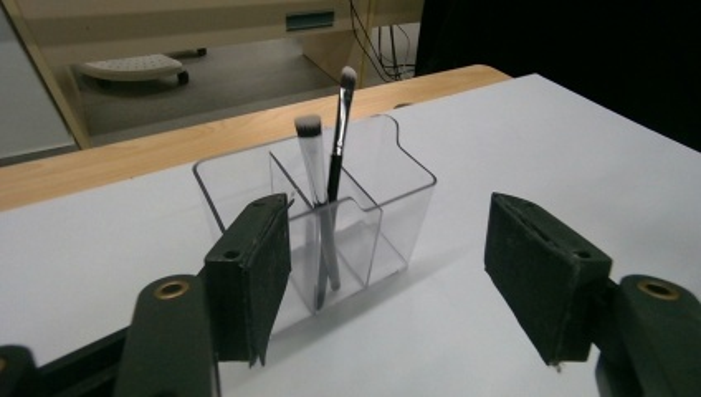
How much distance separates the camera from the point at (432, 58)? 148.8 cm, roughly.
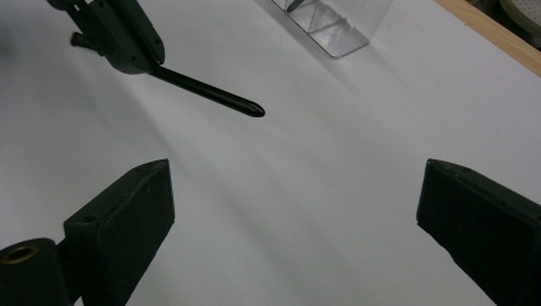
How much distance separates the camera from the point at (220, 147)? 21.8 cm, roughly.
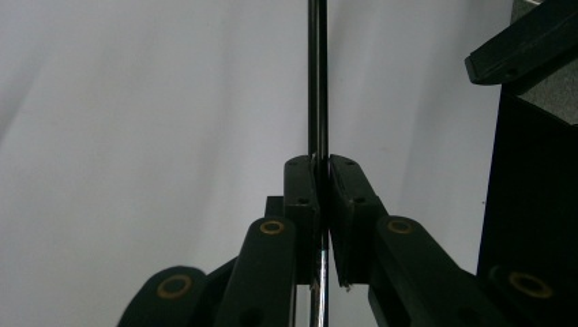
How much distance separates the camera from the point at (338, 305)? 16.6 cm, roughly.
